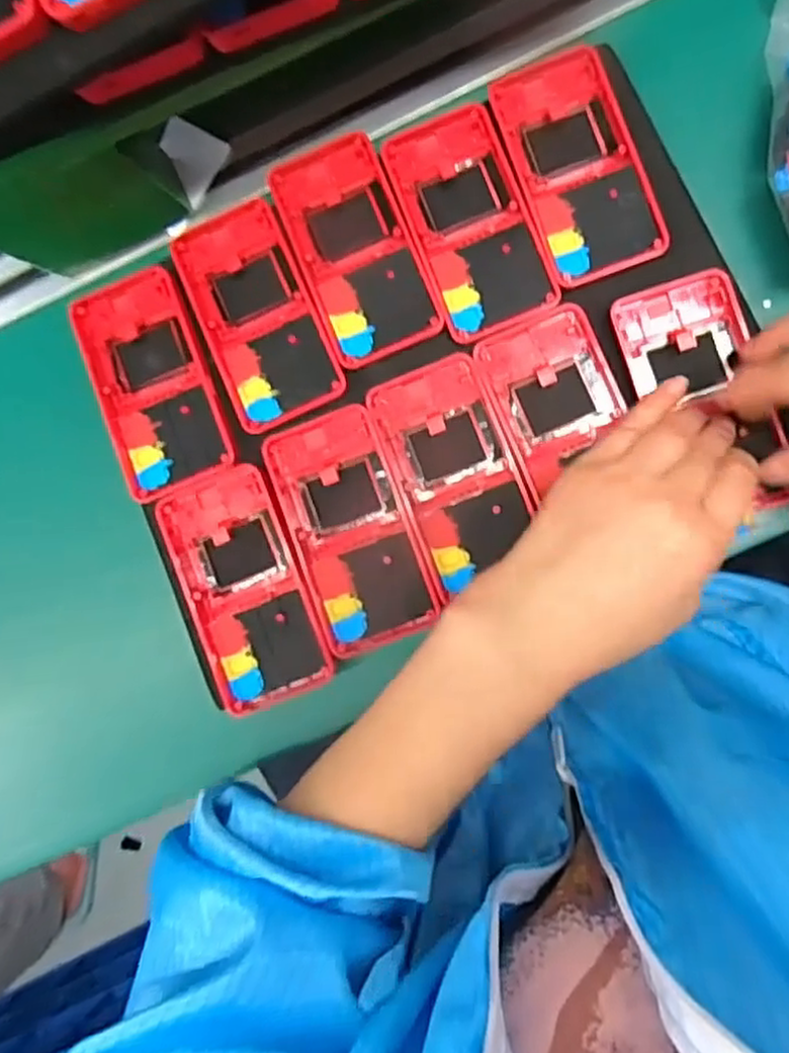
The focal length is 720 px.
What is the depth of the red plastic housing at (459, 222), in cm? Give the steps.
Edge pixels: (429, 121), (509, 322)
True size ≈ 11.8 cm
Size in the image = sqrt((509 - 429)^2 + (322 - 121)^2) = 216 px
Depth = focal length * true size / size in the image = 720 * 11.8 / 216 = 39.3 cm
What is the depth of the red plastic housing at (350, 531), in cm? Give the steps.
Edge pixels: (312, 418), (395, 642)
True size ≈ 12.7 cm
Size in the image = sqrt((395 - 312)^2 + (642 - 418)^2) = 239 px
Depth = focal length * true size / size in the image = 720 * 12.7 / 239 = 38.3 cm
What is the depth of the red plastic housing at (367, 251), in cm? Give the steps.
Edge pixels: (313, 150), (394, 354)
True size ≈ 12.0 cm
Size in the image = sqrt((394 - 313)^2 + (354 - 150)^2) = 219 px
Depth = focal length * true size / size in the image = 720 * 12.0 / 219 = 39.5 cm
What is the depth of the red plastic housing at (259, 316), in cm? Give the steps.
Edge pixels: (214, 218), (299, 417)
True size ≈ 11.9 cm
Size in the image = sqrt((299 - 214)^2 + (417 - 218)^2) = 216 px
Depth = focal length * true size / size in the image = 720 * 11.9 / 216 = 39.7 cm
